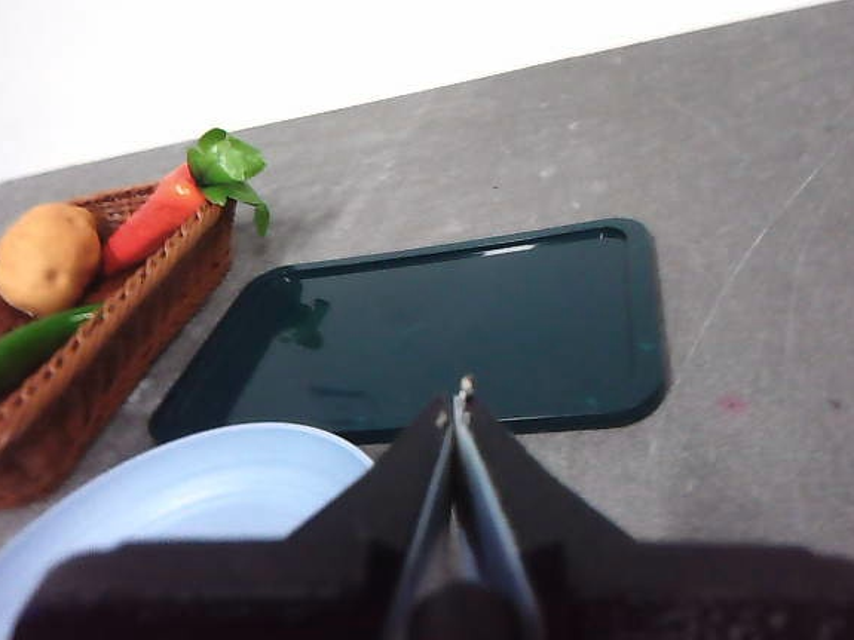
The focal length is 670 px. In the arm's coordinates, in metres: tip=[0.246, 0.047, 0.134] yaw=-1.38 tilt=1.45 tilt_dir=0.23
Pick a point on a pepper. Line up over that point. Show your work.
Pepper: pixel (27, 348)
Going straight down, the gripper lands: below the image
Error right in the image ≈ -0.293 m
Error up in the image ≈ 0.242 m
Image right, in the arm's axes = (cos(yaw), sin(yaw)) = (cos(-1.38), sin(-1.38)) = (0.190, -0.982)
Image up, in the arm's axes = (-sin(yaw), cos(yaw)) = (0.982, 0.190)
Move = error right × image right + error up × image up = -0.293 × (0.190, -0.982) + 0.242 × (0.982, 0.190) = (0.182, 0.334) m
Target = tip + move = (0.246, 0.047) + (0.182, 0.334) = (0.428, 0.381) m
Length of the move = √(0.182² + 0.334²) = 0.380 m
Lined up before the move (within 0.02 m)? 0.380 ≥ 0.02, so no
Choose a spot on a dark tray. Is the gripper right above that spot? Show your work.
Dark tray: pixel (458, 330)
Going straight down, the gripper lands: below the image
Error right in the image ≈ -0.024 m
Error up in the image ≈ 0.199 m
Image right, in the arm's axes = (cos(yaw), sin(yaw)) = (cos(-1.38), sin(-1.38)) = (0.190, -0.982)
Image up, in the arm's axes = (-sin(yaw), cos(yaw)) = (0.982, 0.190)
Move = error right × image right + error up × image up = -0.024 × (0.190, -0.982) + 0.199 × (0.982, 0.190) = (0.191, 0.061) m
Target = tip + move = (0.246, 0.047) + (0.191, 0.061) = (0.437, 0.108) m
Length of the move = √(0.191² + 0.061²) = 0.201 m
Lined up (within 0.02 m)? 0.201 ≥ 0.02, so no
